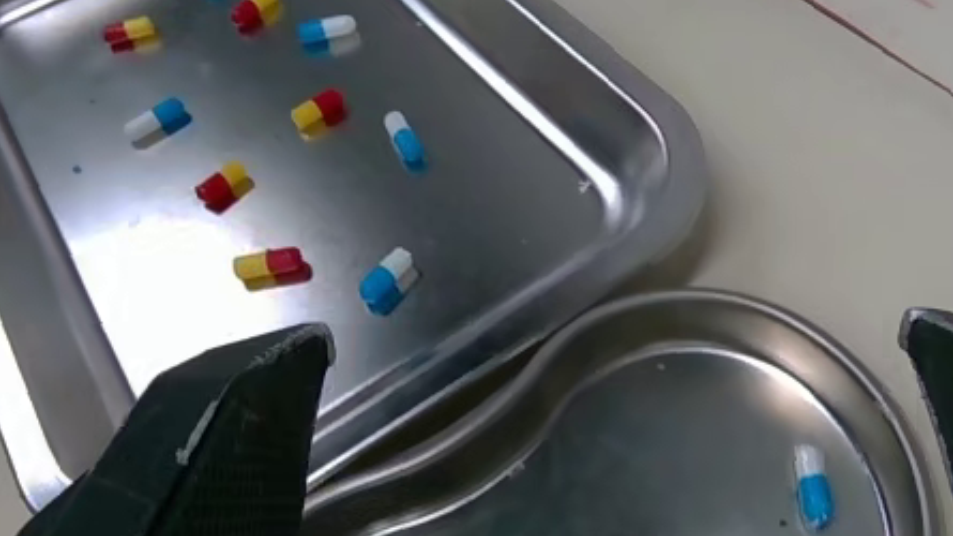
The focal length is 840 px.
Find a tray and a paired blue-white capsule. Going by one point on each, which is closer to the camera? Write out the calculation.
Tray: at (84, 258), depth ≈ 27.4 cm
Paired blue-white capsule: at (812, 487), depth ≈ 20.1 cm
Depths: 20.1 < 27.4
Closer: paired blue-white capsule
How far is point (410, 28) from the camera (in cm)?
32.7
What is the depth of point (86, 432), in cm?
22.3
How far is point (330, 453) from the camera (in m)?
0.202
